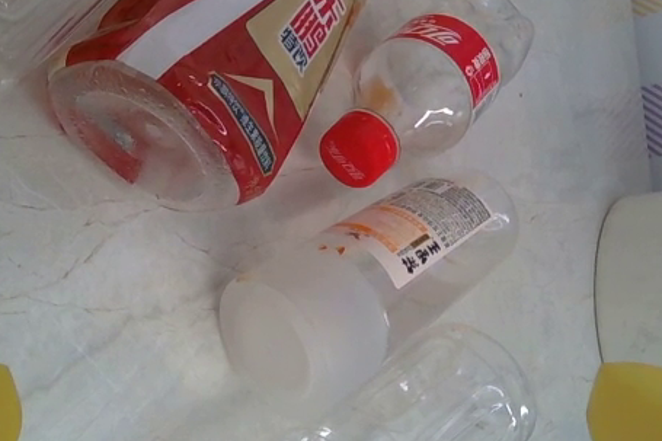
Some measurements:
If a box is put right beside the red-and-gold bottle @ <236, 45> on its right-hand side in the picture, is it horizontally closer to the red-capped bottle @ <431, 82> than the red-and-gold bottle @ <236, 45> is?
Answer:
yes
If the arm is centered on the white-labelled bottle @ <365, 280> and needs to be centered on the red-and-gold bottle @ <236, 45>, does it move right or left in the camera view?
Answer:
left
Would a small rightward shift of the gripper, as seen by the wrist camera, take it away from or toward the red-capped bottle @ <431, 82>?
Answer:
toward
